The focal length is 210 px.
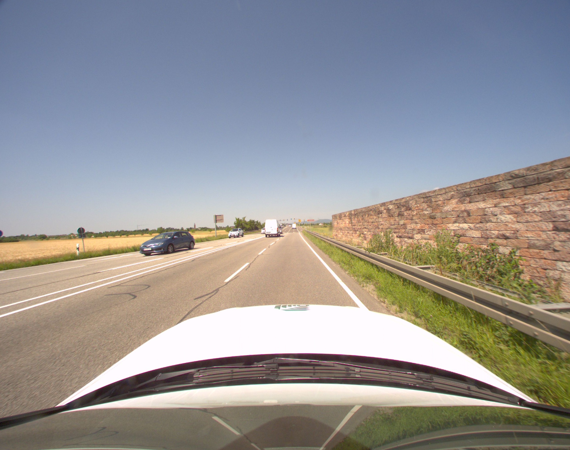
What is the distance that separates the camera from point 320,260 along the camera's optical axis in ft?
30.5

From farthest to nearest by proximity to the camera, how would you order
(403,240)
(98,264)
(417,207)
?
(98,264)
(403,240)
(417,207)

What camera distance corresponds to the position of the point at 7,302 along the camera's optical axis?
469 cm

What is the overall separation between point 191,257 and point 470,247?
11.6 metres

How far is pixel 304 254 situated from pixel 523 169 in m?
8.82

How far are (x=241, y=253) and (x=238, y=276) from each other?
6153 millimetres

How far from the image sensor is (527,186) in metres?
3.70

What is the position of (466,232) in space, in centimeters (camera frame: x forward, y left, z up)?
(491, -410, -20)

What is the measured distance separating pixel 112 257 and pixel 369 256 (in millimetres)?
17155

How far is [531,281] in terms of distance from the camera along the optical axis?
12.0ft

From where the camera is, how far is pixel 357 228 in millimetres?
11906

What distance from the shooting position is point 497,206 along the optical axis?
4217 mm

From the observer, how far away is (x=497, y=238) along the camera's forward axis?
426cm

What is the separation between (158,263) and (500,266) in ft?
37.7

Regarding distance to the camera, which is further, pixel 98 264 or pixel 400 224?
pixel 98 264

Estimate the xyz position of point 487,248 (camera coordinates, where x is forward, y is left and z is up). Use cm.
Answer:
(414, -385, -48)

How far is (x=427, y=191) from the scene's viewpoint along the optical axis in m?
6.15

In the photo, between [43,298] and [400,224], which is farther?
[400,224]

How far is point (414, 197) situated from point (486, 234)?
8.36 feet

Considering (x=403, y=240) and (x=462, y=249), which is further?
(x=403, y=240)

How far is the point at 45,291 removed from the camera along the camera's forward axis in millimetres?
5542

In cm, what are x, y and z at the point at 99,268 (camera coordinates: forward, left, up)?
(925, 821, -192)

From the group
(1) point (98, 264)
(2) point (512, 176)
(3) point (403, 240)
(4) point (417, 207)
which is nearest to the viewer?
(2) point (512, 176)
